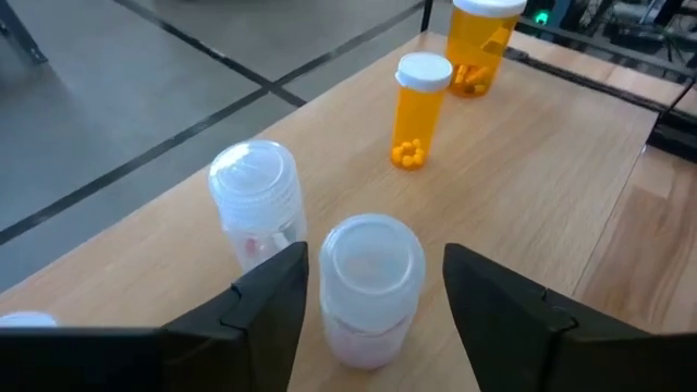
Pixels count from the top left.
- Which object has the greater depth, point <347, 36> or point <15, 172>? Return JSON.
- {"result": "point <347, 36>"}
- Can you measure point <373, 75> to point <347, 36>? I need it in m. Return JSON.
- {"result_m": 2.137}
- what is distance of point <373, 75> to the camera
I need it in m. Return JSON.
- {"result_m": 0.280}
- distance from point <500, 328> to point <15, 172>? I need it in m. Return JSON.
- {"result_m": 2.014}
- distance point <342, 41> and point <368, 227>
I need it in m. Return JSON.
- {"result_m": 2.276}
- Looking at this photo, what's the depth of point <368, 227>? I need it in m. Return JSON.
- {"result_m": 0.107}
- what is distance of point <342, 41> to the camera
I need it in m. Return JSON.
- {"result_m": 2.163}
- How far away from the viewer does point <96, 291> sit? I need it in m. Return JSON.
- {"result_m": 0.160}
